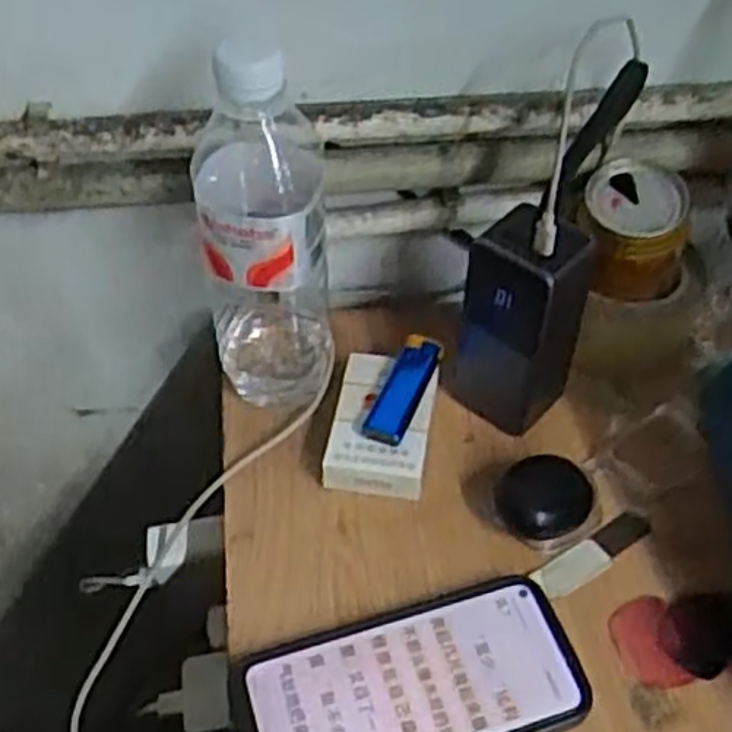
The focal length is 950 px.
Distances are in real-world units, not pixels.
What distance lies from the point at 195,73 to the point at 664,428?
0.351 meters

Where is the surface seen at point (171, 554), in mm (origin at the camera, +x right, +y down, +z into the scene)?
(-117, 114, 573)

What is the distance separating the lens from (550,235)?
0.481m

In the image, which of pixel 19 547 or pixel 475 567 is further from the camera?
pixel 19 547

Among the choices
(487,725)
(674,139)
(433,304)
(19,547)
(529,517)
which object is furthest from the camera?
(19,547)

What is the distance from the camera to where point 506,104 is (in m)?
0.549

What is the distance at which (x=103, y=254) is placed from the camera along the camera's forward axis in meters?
0.618

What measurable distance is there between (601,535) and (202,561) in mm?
239

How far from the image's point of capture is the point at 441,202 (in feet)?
1.949

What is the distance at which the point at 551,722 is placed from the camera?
0.442m

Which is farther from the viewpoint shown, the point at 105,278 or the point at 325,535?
the point at 105,278

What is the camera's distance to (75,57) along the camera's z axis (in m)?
0.534

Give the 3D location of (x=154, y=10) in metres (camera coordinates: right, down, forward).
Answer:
(-0.113, -0.189, 0.514)

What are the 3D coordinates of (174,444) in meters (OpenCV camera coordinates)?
(-0.165, 0.068, 0.822)

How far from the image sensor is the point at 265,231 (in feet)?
1.580

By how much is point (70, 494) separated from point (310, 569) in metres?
0.355

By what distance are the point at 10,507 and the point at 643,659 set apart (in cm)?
53.1

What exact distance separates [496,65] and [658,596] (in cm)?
31.5

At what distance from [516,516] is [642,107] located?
0.253 metres

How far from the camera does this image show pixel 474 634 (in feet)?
1.551

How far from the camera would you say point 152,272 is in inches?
24.99

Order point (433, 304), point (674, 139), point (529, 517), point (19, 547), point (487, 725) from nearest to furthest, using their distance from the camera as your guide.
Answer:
1. point (487, 725)
2. point (529, 517)
3. point (674, 139)
4. point (433, 304)
5. point (19, 547)

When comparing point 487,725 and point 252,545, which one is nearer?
point 487,725
